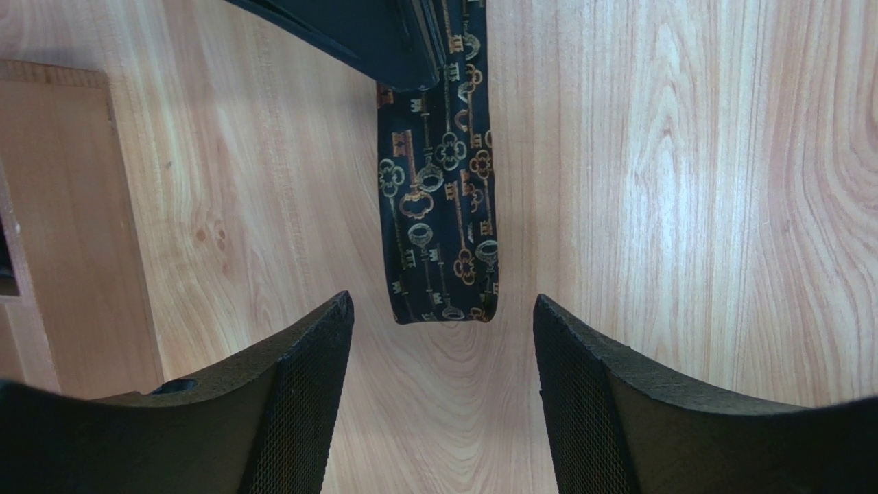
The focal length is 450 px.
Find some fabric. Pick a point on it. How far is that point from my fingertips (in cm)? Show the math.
Where the fingertips would meet: at (442, 308), depth ≈ 14.9 cm
Fabric: at (434, 122), depth ≈ 15.3 cm
Ahead = object depth − fingertip depth = 15.3 − 14.9 = 0.4 cm
Right of the fingertips ≈ -0.3 cm
Down from the fingertips ≈ -6.3 cm
Total distance = √(ahead² + right² + down²) = √(0.4² + (-0.3)² + (-6.3)²) = 6.3 cm
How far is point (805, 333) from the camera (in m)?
0.167
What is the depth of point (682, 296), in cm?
17.2
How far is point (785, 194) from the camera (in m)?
0.156
